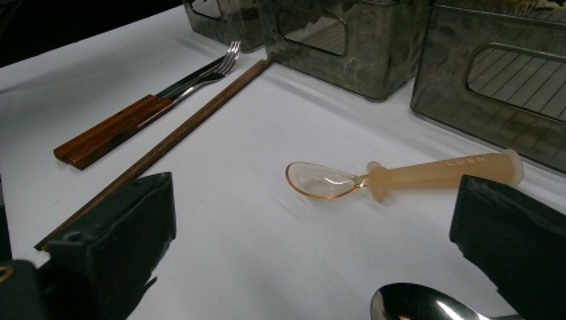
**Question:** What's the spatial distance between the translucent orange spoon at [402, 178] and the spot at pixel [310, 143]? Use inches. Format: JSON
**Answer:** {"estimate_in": 2.8}

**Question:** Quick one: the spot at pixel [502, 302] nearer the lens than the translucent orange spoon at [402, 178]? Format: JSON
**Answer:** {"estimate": true}

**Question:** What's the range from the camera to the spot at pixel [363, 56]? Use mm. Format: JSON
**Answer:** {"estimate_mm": 218}

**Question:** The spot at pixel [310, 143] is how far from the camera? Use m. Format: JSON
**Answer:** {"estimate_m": 0.213}

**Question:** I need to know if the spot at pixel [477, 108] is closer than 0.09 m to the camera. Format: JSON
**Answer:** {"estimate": false}

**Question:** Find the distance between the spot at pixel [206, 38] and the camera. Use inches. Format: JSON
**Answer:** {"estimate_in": 15.7}

